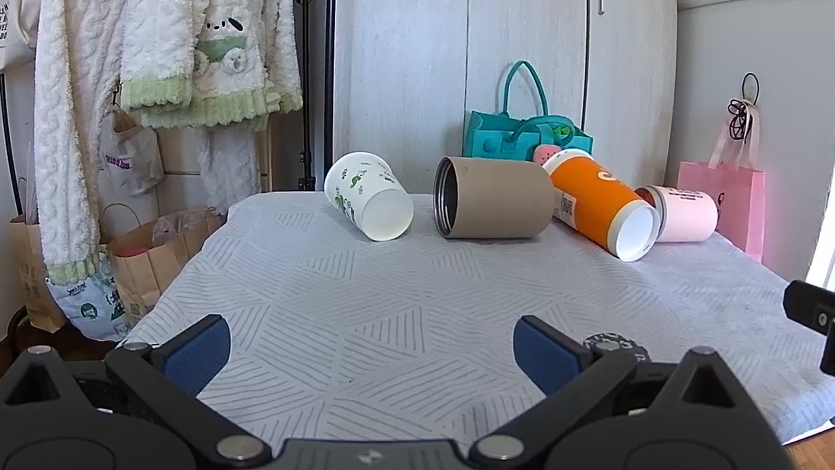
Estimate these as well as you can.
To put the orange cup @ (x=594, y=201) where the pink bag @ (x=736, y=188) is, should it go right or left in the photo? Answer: right
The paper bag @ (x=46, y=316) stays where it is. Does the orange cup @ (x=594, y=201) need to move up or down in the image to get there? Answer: down
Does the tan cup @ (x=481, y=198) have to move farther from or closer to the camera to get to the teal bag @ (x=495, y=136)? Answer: farther
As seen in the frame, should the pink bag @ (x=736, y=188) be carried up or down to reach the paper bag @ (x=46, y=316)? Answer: down
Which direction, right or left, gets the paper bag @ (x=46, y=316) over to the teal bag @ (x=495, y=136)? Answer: right
